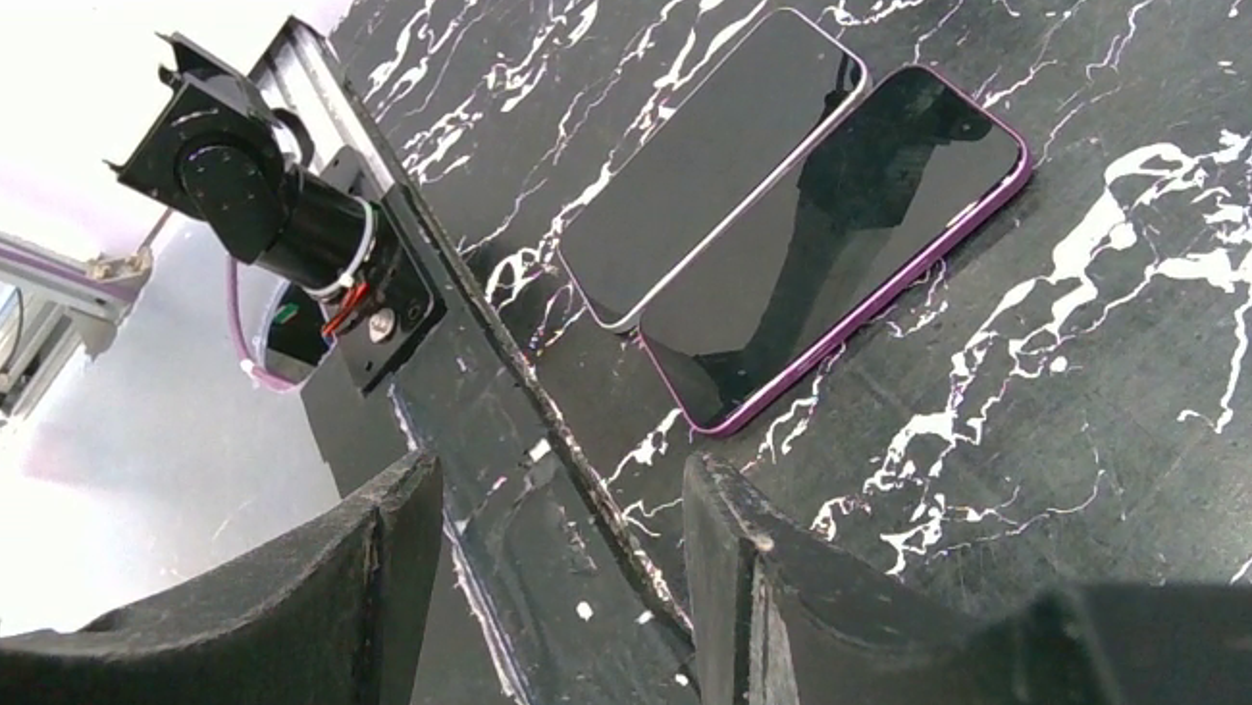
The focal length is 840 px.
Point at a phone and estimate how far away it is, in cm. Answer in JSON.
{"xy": [921, 162], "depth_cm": 28.7}
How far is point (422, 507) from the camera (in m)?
0.130
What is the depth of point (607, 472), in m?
0.338
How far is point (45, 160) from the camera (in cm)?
68.1
